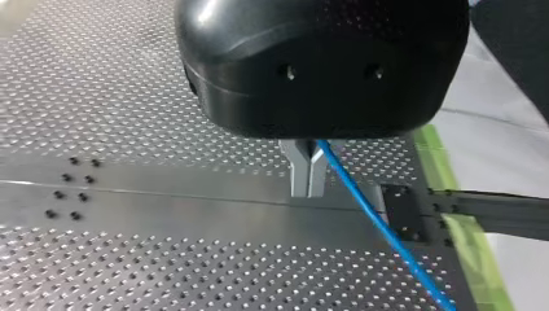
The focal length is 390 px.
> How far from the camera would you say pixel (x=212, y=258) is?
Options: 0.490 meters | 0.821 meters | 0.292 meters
0.490 meters
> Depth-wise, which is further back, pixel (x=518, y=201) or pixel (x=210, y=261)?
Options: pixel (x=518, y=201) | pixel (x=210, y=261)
pixel (x=518, y=201)
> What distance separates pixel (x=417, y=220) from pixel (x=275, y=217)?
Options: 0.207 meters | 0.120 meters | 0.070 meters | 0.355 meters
0.207 meters
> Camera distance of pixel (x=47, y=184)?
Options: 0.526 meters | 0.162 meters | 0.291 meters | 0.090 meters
0.526 meters
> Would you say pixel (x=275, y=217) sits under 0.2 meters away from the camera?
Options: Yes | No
No
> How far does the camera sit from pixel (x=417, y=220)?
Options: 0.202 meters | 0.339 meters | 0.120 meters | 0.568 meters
0.568 meters
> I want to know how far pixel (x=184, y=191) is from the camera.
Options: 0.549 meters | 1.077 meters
0.549 meters
